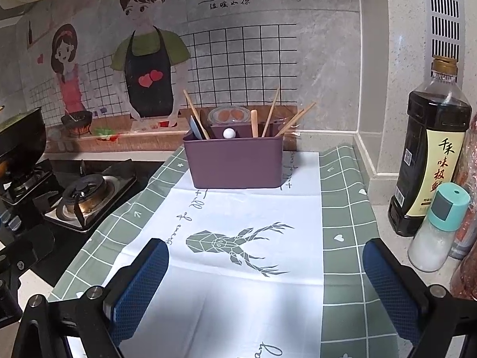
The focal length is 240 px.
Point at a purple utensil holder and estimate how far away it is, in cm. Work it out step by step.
Position in the image: (243, 161)
Edge pixels: (187, 158), (282, 154)
Size in pixels = sqrt((282 - 187)**2 + (158 - 154)**2) = 95 px
Actual size ~ 17.9 cm
Distance = focal length * actual size / size in pixels = 240 * 17.9 / 95 = 45.2 cm
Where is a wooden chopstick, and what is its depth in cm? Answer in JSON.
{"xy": [278, 88], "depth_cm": 54.0}
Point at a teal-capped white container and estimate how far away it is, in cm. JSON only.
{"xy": [429, 248], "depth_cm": 25.0}
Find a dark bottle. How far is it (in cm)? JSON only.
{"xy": [438, 109], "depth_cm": 23.0}
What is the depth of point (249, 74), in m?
0.535
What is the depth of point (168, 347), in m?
0.200
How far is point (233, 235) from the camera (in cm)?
36.3
